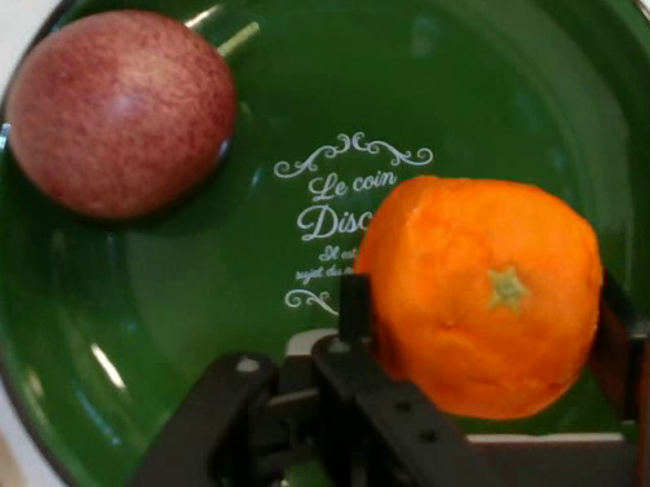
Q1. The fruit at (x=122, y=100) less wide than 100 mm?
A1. yes

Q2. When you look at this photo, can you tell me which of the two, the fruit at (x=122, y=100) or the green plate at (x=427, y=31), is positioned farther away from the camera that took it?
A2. green plate

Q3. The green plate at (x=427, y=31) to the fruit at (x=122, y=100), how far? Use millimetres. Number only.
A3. 111

